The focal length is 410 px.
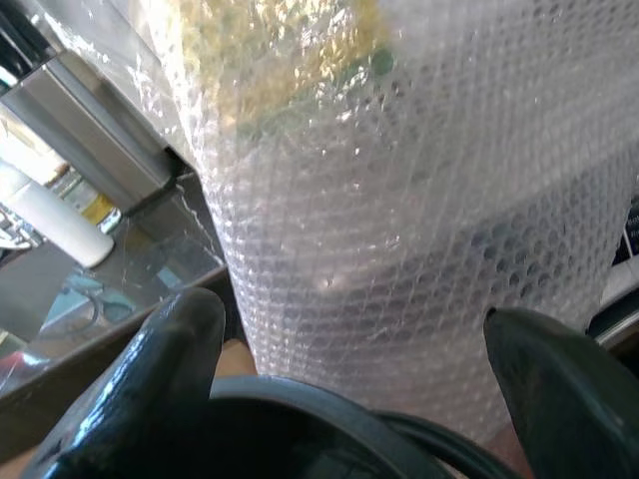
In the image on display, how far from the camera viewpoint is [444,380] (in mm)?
174

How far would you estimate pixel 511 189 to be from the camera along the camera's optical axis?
0.500 ft

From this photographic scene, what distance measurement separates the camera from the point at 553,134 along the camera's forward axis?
0.540ft

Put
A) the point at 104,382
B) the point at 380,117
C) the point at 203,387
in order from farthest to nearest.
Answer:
the point at 380,117 → the point at 203,387 → the point at 104,382

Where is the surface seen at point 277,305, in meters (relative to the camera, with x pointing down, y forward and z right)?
(0.029, 0.175, -0.020)

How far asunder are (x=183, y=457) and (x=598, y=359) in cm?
7.7

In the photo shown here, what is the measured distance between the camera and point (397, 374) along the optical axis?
6.94 inches

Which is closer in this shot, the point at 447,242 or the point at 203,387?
the point at 203,387

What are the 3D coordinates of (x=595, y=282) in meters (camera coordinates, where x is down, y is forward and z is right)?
(0.021, 0.189, 0.128)

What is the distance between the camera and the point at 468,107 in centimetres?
14.3

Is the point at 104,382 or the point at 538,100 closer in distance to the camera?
the point at 104,382

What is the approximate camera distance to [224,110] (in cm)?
13.7

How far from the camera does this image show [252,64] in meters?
0.131

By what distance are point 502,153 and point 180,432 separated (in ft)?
0.455

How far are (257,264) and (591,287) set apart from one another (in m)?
0.154

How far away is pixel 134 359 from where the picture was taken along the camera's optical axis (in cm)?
6.6

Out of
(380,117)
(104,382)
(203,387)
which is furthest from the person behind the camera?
(380,117)

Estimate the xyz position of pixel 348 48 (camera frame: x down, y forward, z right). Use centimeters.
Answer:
(-6.2, 13.2, 0.9)

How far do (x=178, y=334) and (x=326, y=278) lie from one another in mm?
90

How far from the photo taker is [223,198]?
15.7cm

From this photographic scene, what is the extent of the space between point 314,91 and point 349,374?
121 millimetres

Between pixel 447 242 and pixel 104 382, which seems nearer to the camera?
pixel 104 382

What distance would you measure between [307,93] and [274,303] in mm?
88
